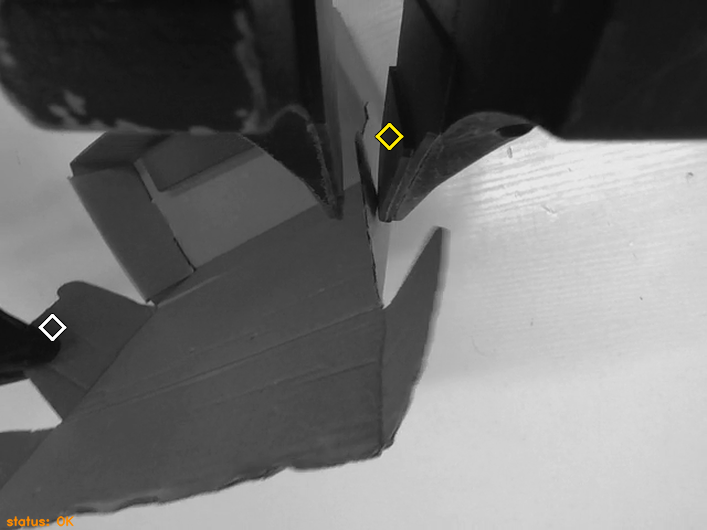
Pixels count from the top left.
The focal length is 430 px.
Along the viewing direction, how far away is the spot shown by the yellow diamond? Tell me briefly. Looks like 113 mm.
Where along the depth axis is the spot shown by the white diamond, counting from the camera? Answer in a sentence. Its depth is about 220 mm.
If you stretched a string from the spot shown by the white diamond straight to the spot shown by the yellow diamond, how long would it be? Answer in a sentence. They're about 207 mm apart.
